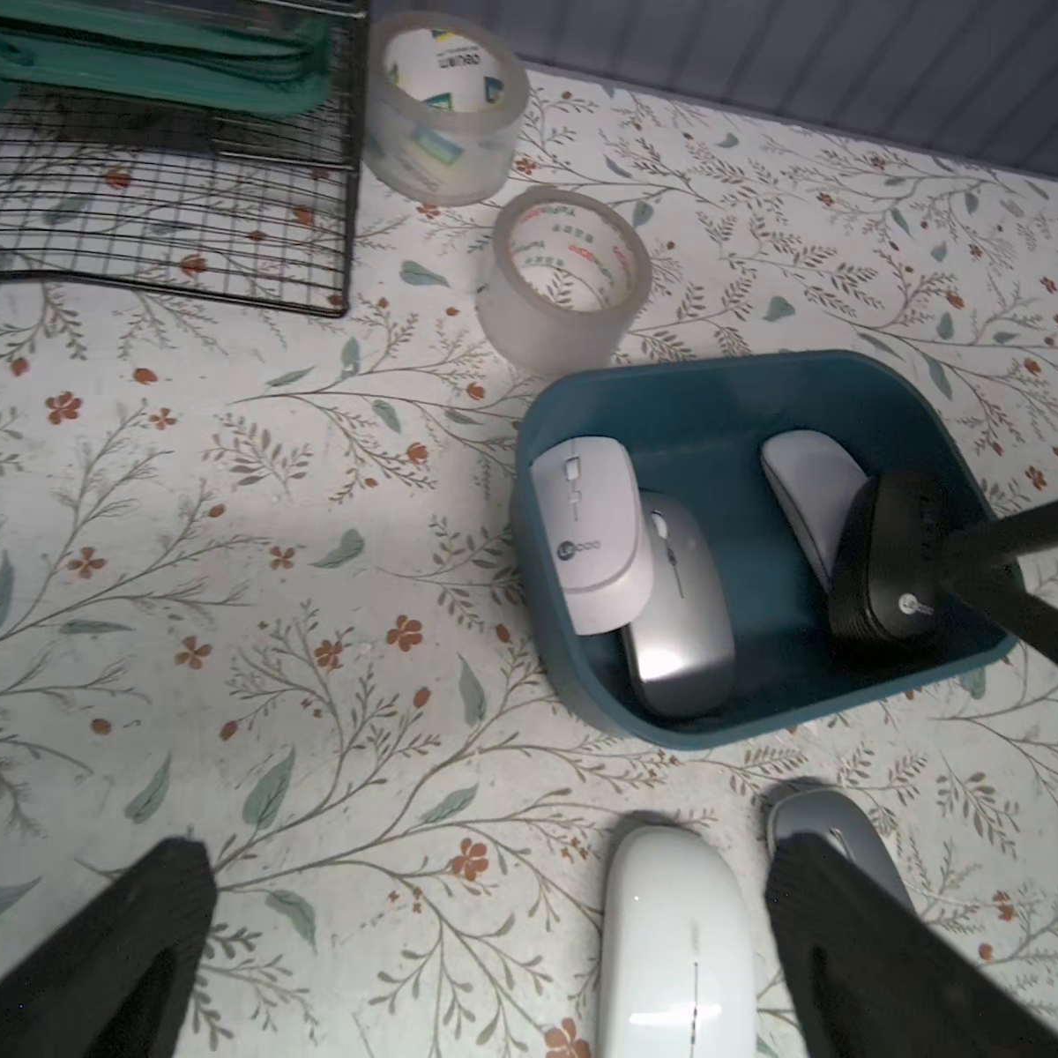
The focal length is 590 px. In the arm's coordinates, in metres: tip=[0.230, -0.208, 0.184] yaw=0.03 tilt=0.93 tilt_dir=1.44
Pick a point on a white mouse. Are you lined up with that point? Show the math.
White mouse: at (671, 942)
Going straight down, the gripper lands at: (391, 842)
Offset right in the image ≈ 0.106 m
Offset up in the image ≈ -0.032 m
Image right, in the arm's axes = (cos(yaw), sin(yaw)) = (cos(0.03), sin(0.03)) = (1.000, 0.030)
Image up, in the arm's axes = (-sin(yaw), cos(yaw)) = (-0.030, 1.000)
Move = offset right × image right + offset up × image up = 0.106 × (1.000, 0.030) + (-0.032) × (-0.030, 1.000) = (0.107, -0.029) m
New position = tip + move = (0.230, -0.208) + (0.107, -0.029) = (0.337, -0.237) m
Length of the move = √(0.107² + (-0.029)²) = 0.111 m
Lined up (within 0.02 m)? 0.111 ≥ 0.02, so no
